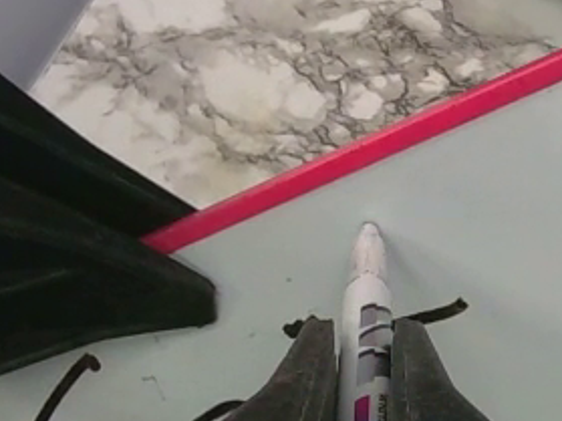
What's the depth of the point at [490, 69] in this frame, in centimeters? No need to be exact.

The range from the camera to the point at [490, 69] is 46 centimeters.

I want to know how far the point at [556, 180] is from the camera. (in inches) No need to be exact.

Looking through the camera, the point at [556, 180] is about 7 inches away.

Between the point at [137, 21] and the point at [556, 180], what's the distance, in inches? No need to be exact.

The estimated distance from the point at [556, 180] to the point at [137, 21] is 20 inches.

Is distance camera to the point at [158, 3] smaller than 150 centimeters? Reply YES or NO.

YES

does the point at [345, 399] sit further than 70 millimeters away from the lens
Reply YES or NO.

YES

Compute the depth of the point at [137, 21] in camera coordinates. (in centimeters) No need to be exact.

From where the picture was taken, the point at [137, 21] is about 64 centimeters away.

